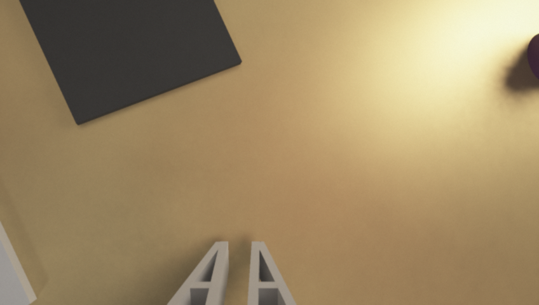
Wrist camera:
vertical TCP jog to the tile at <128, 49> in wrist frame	79 mm up
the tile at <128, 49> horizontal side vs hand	left
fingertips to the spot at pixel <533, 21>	166 mm to the right / 89 mm up / 101 mm forward
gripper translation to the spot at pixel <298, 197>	25 mm to the right / 15 mm up / 23 mm forward
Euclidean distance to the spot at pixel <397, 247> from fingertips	78 mm
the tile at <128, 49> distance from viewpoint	157 mm
